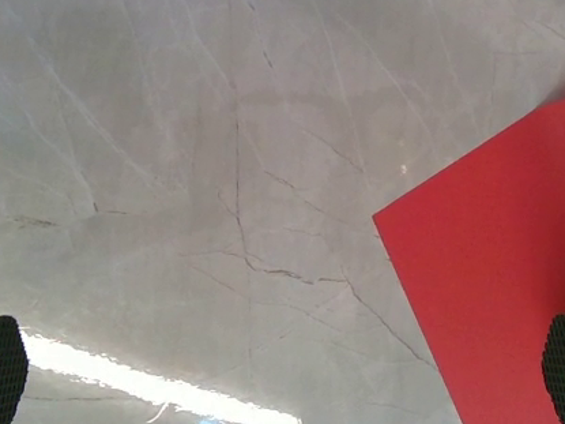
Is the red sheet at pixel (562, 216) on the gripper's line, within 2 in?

no

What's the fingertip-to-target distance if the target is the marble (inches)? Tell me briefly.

roughly 3.3 in

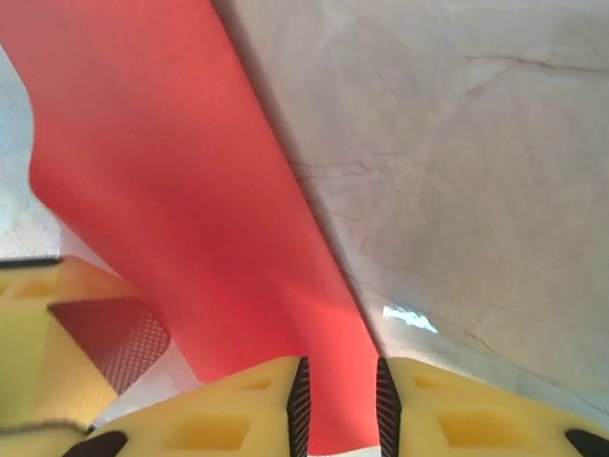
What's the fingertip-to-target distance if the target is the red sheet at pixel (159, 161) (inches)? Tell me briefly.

roughly 2.5 in

